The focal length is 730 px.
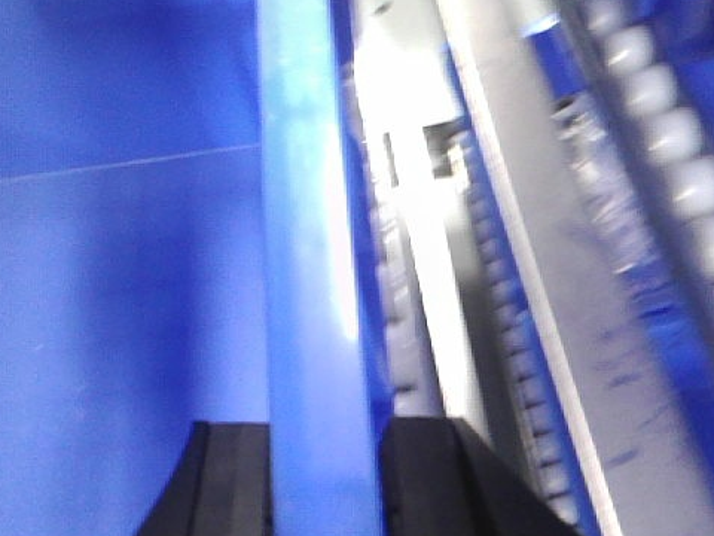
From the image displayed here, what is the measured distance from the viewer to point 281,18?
12.4 centimetres

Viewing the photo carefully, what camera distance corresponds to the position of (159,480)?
0.887ft

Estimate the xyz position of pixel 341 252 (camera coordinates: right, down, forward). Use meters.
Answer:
(-0.002, -0.002, 0.106)

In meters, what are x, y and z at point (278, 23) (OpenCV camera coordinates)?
(-0.013, -0.042, 0.124)

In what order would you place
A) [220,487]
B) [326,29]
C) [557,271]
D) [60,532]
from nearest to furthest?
[220,487] < [326,29] < [60,532] < [557,271]

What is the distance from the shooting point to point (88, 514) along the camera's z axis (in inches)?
10.35

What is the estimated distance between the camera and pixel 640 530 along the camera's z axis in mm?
267

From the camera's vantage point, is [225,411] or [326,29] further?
[225,411]

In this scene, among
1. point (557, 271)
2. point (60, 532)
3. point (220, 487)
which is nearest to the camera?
point (220, 487)

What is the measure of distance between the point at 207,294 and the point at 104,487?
0.08 metres

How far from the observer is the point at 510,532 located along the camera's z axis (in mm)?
83

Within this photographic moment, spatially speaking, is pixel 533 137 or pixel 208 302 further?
pixel 533 137

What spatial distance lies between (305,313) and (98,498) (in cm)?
20.1

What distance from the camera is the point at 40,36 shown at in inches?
9.68

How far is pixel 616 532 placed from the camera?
0.27 m

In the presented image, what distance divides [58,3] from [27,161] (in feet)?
0.31

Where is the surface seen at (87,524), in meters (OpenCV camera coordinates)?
(-0.098, 0.093, 0.261)

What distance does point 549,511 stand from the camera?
89mm

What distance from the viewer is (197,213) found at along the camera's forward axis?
0.30 meters

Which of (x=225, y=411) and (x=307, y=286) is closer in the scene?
(x=307, y=286)

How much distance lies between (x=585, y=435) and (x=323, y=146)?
223mm

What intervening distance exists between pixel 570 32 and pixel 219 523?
1.375 ft
